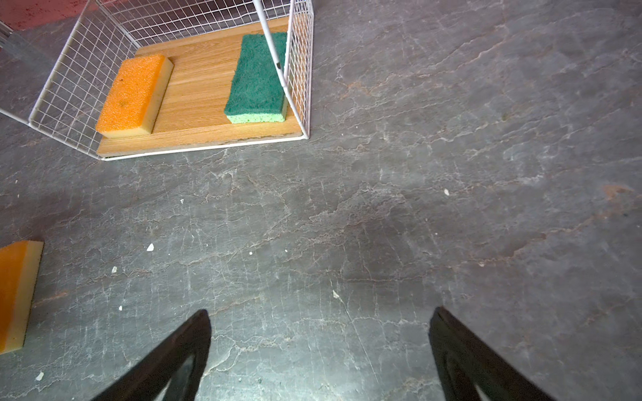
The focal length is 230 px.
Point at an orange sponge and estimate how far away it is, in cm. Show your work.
Pixel: (134, 98)
Opposite edges: (120, 137), (148, 55)
Size in pixels = sqrt((148 - 120)**2 + (137 - 55)**2) = 87 px
Physical size ~ 12.1 cm
Depth = focal length * physical size / size in pixels = 230 * 12.1 / 87 = 32.0 cm
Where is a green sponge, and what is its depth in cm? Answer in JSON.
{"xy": [257, 103], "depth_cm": 25.1}
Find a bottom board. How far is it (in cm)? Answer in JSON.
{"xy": [192, 123], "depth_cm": 29.2}
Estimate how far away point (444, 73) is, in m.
0.26
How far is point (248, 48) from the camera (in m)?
0.29
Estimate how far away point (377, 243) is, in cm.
21.5
